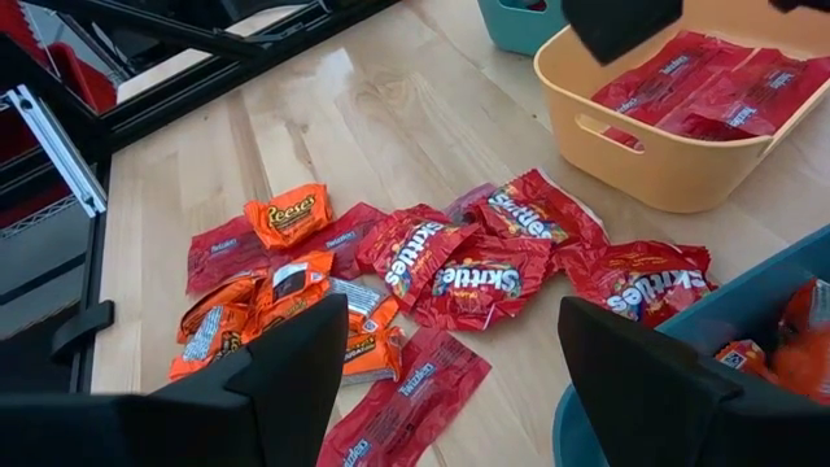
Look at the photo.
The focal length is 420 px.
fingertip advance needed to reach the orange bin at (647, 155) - 0.14 m.
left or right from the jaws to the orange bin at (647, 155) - Right.
